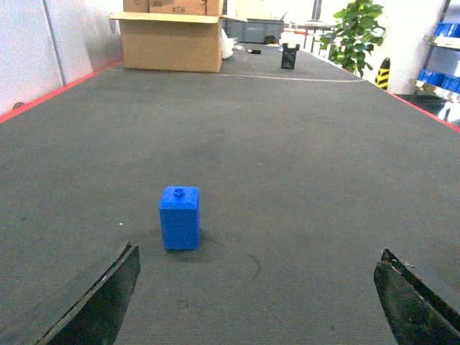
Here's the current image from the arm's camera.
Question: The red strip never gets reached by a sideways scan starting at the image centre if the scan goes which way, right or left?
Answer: right

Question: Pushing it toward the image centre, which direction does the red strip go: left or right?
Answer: right

